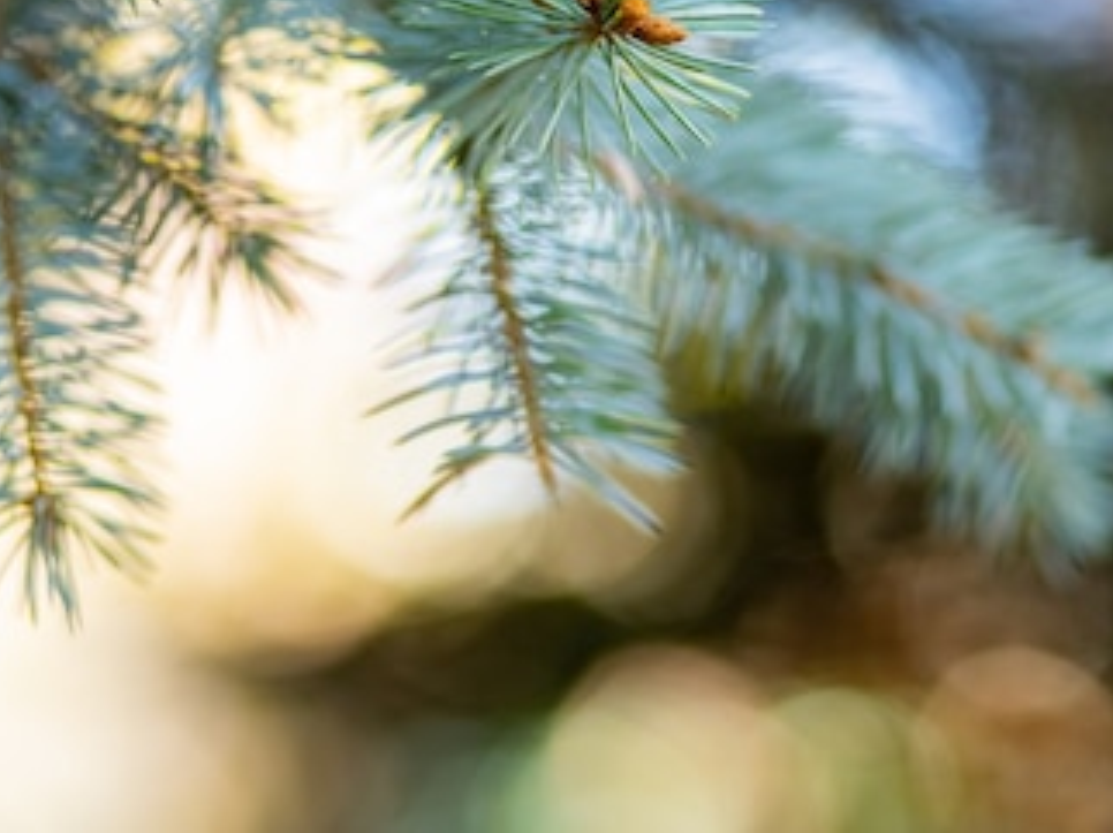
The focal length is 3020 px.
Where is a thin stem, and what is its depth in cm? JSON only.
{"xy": [872, 278], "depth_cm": 42.0}
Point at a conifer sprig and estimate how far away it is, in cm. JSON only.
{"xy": [910, 326], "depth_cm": 42.4}
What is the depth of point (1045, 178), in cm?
61.8
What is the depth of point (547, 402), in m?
0.360
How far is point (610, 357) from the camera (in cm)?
37.3
